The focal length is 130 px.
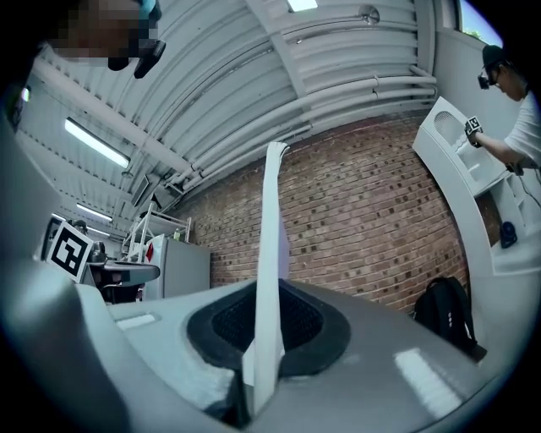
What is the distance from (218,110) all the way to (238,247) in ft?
5.280

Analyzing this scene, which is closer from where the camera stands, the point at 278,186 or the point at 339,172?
the point at 339,172

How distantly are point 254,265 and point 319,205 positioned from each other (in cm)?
76.1

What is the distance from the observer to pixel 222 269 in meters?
1.241

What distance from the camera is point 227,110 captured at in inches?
48.35

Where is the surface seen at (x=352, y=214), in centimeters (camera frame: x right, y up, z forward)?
(62.5, 1.3, 86.2)

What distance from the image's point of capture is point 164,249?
0.854 metres

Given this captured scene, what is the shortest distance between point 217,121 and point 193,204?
1.343 m

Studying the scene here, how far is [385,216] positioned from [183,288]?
1.723 metres

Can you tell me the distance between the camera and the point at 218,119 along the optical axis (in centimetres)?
131.2

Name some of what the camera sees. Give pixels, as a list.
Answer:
- notebook [272, 254]

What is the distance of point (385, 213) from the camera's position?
2.453ft

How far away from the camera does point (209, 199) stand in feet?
5.805

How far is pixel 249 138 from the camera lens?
1440 millimetres

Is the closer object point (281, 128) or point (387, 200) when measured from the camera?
point (387, 200)

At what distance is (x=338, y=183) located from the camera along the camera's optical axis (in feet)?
3.252

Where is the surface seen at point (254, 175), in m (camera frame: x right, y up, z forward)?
(-0.192, 0.490, 1.493)

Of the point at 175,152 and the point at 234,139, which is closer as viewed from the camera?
the point at 234,139
